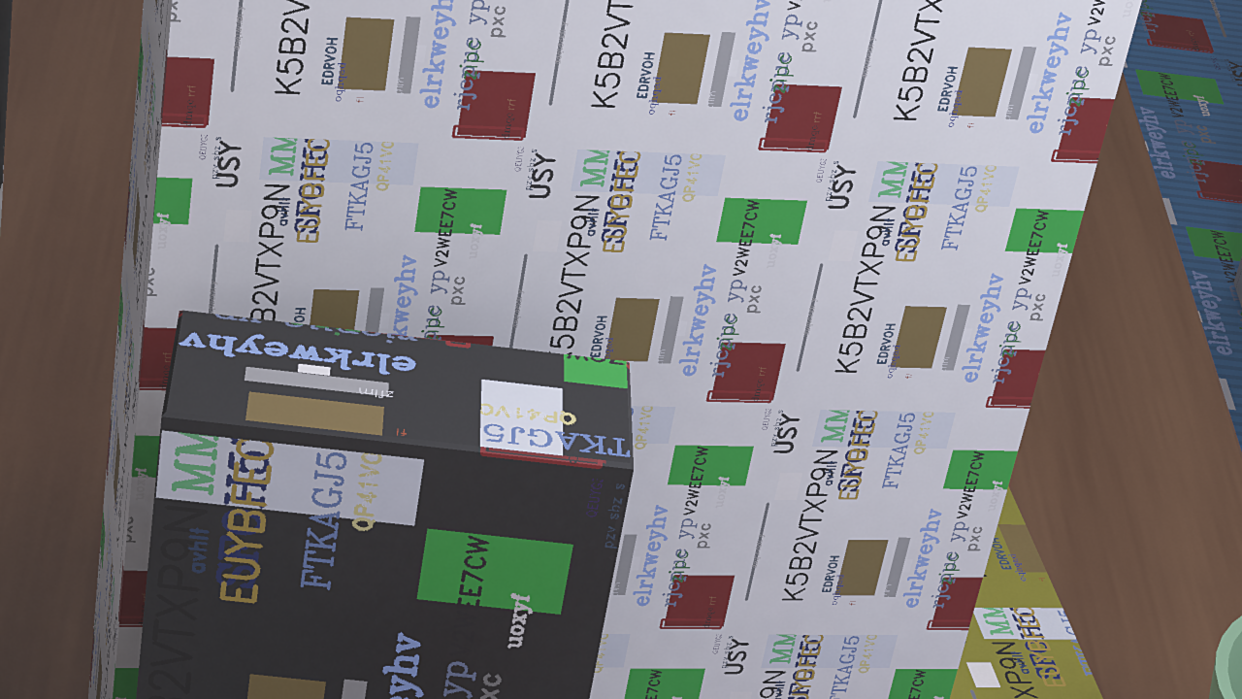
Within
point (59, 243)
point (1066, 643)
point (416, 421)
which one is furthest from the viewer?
point (59, 243)

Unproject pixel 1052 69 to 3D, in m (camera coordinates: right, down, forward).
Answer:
(0.087, -0.057, 0.650)

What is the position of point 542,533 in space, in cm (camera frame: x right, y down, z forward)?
(-1.5, 3.6, 62.1)

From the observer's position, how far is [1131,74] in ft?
8.565

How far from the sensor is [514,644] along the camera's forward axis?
63.6 cm

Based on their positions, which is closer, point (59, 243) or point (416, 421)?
point (416, 421)

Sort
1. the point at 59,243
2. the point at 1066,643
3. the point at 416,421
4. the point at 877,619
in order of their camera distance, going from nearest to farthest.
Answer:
the point at 416,421 → the point at 877,619 → the point at 1066,643 → the point at 59,243

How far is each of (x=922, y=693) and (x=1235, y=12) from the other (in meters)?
2.073

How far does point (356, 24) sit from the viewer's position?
24.25 inches

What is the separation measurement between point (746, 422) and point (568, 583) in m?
0.077

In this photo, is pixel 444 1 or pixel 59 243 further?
pixel 59 243

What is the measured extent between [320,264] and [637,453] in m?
0.086

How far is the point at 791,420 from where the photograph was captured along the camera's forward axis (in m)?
0.691

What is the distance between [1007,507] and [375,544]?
0.333 meters

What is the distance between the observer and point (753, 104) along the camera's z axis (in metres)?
0.642

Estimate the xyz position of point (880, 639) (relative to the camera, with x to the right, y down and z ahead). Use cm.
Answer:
(5.9, 6.6, 73.2)

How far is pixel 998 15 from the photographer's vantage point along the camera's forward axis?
640mm

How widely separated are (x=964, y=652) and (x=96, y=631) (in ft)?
0.783

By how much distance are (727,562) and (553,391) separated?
0.098m

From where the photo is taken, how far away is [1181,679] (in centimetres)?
89.8

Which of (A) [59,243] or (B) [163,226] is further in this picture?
(A) [59,243]

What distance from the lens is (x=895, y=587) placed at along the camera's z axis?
0.724 meters

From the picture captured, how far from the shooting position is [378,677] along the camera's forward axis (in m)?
0.641
